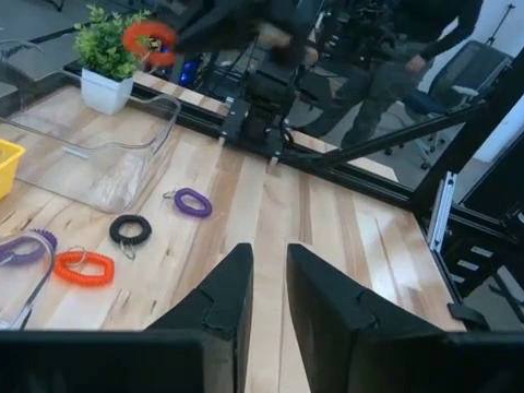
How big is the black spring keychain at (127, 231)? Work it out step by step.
Real span ≈ 4.6 cm
Edges: (113, 221), (142, 242)
Apparent span = √((142 - 113)² + (242 - 221)²) = 36 px
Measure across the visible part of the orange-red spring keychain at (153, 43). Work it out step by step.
Real span ≈ 5.0 cm
Edges: (122, 43), (175, 43)
Apparent span = 175 - 122 = 53 px
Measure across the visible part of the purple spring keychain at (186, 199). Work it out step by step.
Real span ≈ 6.7 cm
Edges: (171, 192), (211, 212)
Apparent span = √((211 - 171)² + (212 - 192)²) = 45 px
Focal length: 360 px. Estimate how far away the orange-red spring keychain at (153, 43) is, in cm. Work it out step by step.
Distance = focal length × real span / apparent span = 360 × 5.0 / 53 = 34.0 cm
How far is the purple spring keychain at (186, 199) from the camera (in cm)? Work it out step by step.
Distance = focal length × real span / apparent span = 360 × 6.7 / 45 = 53.6 cm
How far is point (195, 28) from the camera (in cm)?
33.9
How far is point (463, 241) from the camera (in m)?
0.739
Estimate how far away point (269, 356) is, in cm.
36.5
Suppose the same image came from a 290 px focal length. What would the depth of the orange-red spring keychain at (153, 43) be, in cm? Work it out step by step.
Distance = focal length × real span / apparent span = 290 × 5.0 / 53 = 27.4 cm
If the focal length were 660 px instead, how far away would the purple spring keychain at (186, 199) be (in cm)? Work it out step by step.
Distance = focal length × real span / apparent span = 660 × 6.7 / 45 = 98.3 cm
